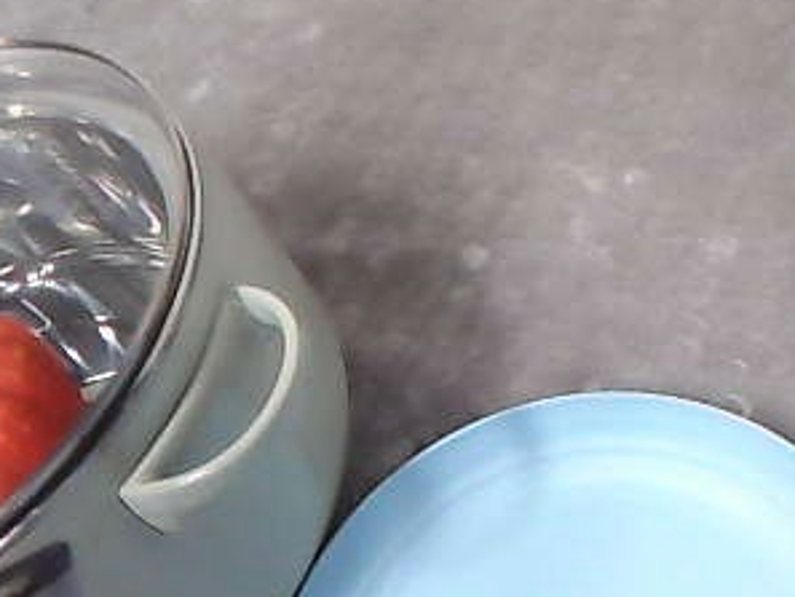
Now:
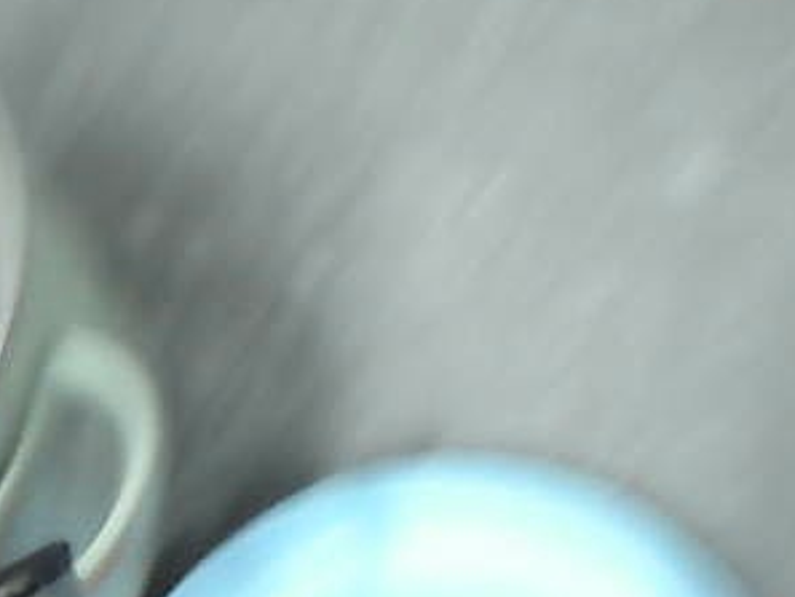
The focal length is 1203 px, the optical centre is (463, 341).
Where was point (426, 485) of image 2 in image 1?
[567, 415]
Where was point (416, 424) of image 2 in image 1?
[566, 374]
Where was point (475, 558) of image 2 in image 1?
[617, 478]
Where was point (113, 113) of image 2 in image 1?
[313, 154]
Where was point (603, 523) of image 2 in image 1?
[725, 433]
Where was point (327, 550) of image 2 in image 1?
[486, 479]
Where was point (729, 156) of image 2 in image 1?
out of view
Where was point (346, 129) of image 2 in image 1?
[504, 139]
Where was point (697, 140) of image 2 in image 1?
out of view
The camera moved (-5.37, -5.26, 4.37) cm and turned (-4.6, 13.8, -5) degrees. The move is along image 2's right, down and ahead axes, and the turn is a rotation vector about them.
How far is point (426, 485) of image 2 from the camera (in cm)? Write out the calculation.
Same point in image 1: (567, 415)
Lens distortion: small
With the camera's turn undone = (567, 415) rotated by (4.6, -13.8, 5) degrees = (273, 314)
Parallax in y = 314 - 485 = -171 px
Pixels from centre = 314 - 341 = -27 px
Depth = (focal length * move down - pixels from centre * move ahead) / parallax = (1203 * (-5.26) - (-27) * 4.37) / (-171) = (-6327.78 - (-117.99)) / (-171) = -6209.79 / (-171) = 36.3 cm
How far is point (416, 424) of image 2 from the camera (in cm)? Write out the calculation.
Same point in image 1: (566, 374)
Lens distortion: small
With the camera's turn undone = (566, 374) rotated by (4.6, -13.8, 5) degrees = (276, 273)
Parallax in y = 273 - 424 = -151 px
Pixels from centre = 273 - 341 = -68 px
Depth = (focal length * move down - pixels from centre * move ahead) / parallax = (1203 * (-5.26) - (-68) * 4.37) / (-151) = (-6327.78 - (-297.16)) / (-151) = -6030.62 / (-151) = 39.9 cm
